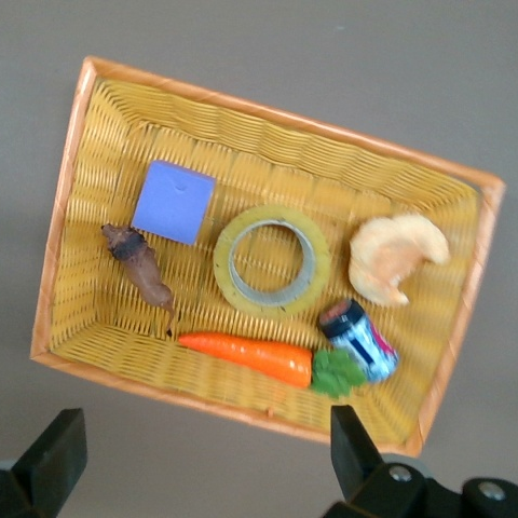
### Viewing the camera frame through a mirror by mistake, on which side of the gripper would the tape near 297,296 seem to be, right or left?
left

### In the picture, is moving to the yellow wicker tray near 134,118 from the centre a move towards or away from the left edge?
towards

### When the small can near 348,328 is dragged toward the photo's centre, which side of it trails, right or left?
right

